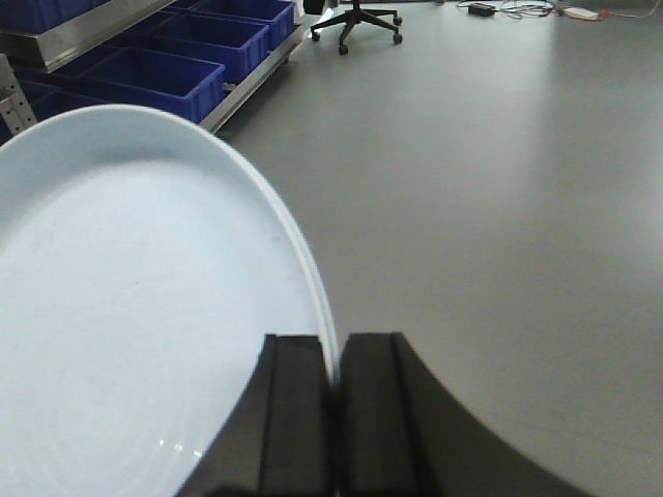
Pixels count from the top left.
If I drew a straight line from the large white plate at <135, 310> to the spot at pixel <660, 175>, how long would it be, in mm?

It's about 1998 mm.

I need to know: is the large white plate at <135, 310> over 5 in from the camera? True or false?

True

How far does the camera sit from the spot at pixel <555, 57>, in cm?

The camera is 266.8 cm from the spot at pixel <555, 57>.

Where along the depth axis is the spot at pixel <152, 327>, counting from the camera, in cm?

Roughly 17.3 cm.

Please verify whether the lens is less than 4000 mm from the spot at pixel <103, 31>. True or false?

True

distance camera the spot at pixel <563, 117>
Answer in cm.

217.0 cm.

